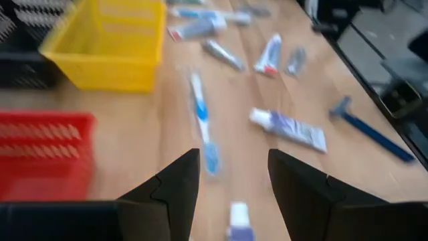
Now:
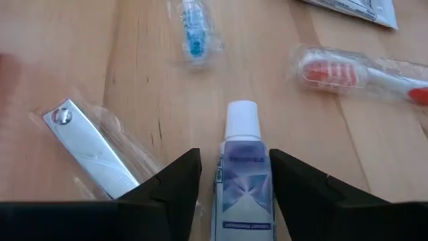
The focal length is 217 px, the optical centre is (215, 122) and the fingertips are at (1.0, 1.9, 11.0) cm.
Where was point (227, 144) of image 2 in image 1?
[232, 230]
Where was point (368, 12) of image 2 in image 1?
[309, 142]
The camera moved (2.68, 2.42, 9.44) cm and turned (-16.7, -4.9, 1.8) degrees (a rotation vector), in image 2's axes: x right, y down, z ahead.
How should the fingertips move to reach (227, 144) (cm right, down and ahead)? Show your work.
In image 1: (232, 230)
Lens distortion: small
Corrected for the turn = (232, 230) rotated by (16.7, 4.9, -1.8) degrees = (251, 159)
Parallax in x = 251 - 227 = 24 px
Pixels from centre = 251 - 215 = 36 px
Depth = (focal length · move right - pixels from centre · move ahead) / parallax = (217 · 2.68 - 36 · 9.44) / 24 = (581.56 - 339.84) / 24 = 241.72 / 24 = 10.1 cm
Right of the camera = (x - centre x) · depth / focal length = (227 - 215) · 10.1 / 217 = 0.6 cm
Down from the camera = (y - centre y) · depth / focal length = (144 - 122) · 10.1 / 217 = 1.0 cm
From the fingertips = (right, down, depth) - fingertips = (0.6, 1.0, 10.1) - (1.0, 1.9, 11.0) = (-0.4, -0.9, -0.9) cm
Between the fingers? maybe
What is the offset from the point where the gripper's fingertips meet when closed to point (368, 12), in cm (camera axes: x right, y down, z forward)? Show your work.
In image 1: (309, 142)
Lens distortion: small
Corrected for the turn = (309, 142) rotated by (16.7, 4.9, -1.8) degrees = (334, 74)
Parallax in y = 74 - 12 = 62 px
Pixels from centre = 74 - 122 = -48 px
Depth = (focal length · move down - pixels from centre · move ahead) / parallax = (217 · 2.42 - (-48) · 9.44) / 62 = (525.14 - (-453.12)) / 62 = 978.26 / 62 = 15.8 cm
Right of the camera ≈ 11.2 cm
Down from the camera ≈ -8.2 cm
From the fingertips = (right, down, depth) - fingertips = (11.2, -8.2, 15.8) - (1.0, 1.9, 11.0) = (10.2, -10.1, 4.8) cm
Between the fingers? no
